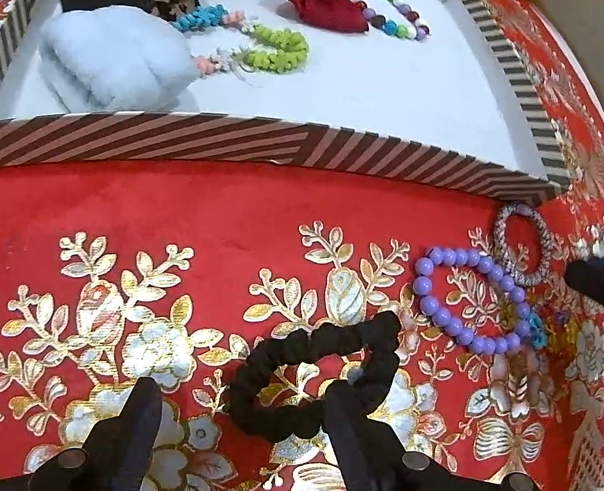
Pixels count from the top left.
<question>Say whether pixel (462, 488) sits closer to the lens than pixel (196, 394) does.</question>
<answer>Yes.</answer>
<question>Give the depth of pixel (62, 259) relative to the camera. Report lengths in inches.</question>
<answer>5.2 in.</answer>
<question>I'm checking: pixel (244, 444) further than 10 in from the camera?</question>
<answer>No.</answer>
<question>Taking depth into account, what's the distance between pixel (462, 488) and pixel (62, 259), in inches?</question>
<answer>6.3 in.</answer>
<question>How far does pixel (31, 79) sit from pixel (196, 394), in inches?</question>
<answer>7.2 in.</answer>
